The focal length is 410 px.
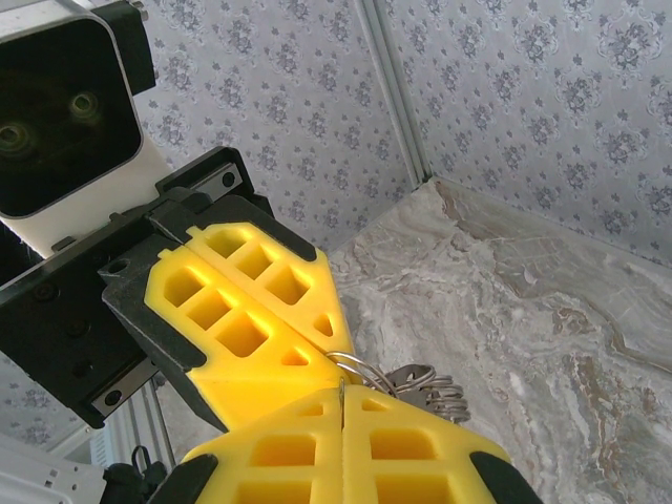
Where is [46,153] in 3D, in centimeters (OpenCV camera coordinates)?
(-7.5, -2.5, 10.5)

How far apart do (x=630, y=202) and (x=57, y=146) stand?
26.14 inches

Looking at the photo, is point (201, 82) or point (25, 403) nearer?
point (201, 82)

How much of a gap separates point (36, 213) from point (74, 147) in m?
0.021

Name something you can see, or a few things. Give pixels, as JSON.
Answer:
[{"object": "thin keyring", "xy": [354, 363]}]

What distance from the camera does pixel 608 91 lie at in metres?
0.493

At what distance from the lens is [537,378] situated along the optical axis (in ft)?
1.710

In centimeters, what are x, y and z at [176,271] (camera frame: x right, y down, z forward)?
(-4.5, 0.5, 11.6)

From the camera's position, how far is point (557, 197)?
671mm

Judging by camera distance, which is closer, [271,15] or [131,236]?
[131,236]

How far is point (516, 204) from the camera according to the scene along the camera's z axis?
2.493 feet

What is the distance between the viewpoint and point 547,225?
694mm

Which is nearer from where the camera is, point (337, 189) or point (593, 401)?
point (593, 401)

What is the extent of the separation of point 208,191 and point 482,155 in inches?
27.53

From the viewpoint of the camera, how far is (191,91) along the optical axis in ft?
2.124

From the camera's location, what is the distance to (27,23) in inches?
3.60

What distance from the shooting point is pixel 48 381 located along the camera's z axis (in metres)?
0.126
